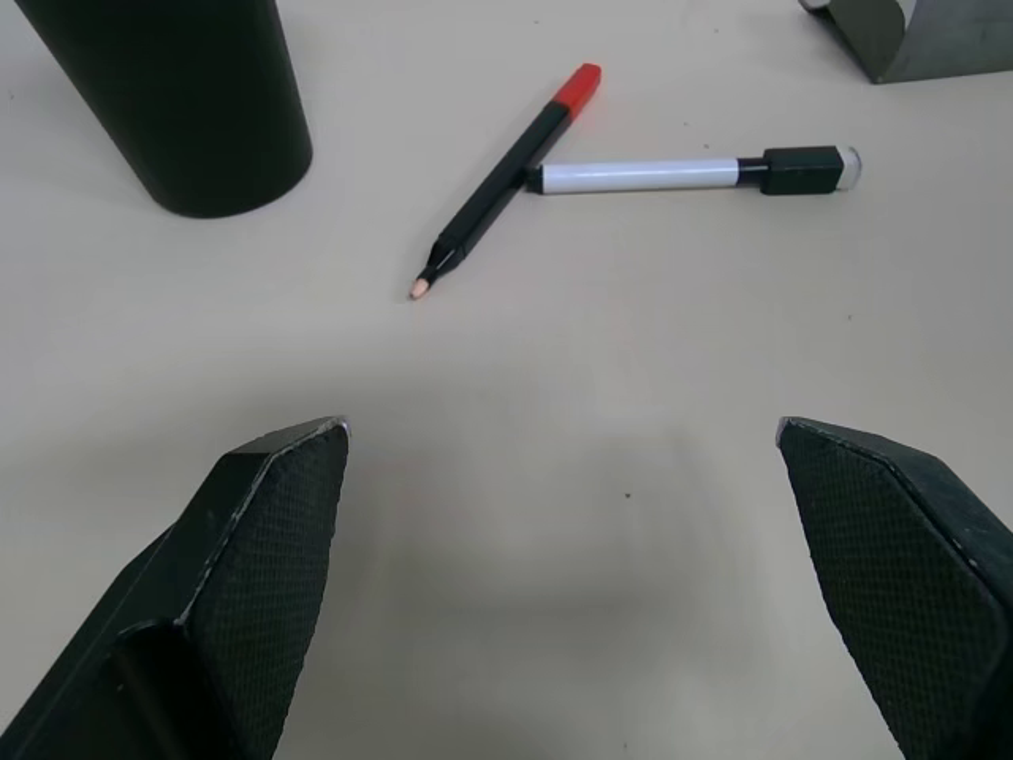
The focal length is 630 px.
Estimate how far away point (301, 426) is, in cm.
9.7
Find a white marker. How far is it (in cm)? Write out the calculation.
Position in the image: (785, 170)
Opposite edges: (527, 183), (859, 168)
Size in the image = √((859 − 527)² + (183 − 168)²) = 332 px
Physical size ≈ 10.8 cm
Distance from the camera = focal length × physical size ÷ size in the image = 630 × 10.8 ÷ 332 = 20.5 cm
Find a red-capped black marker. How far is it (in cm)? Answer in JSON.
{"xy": [504, 181], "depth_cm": 20.4}
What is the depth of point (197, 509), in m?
0.067
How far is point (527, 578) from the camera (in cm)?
12.9
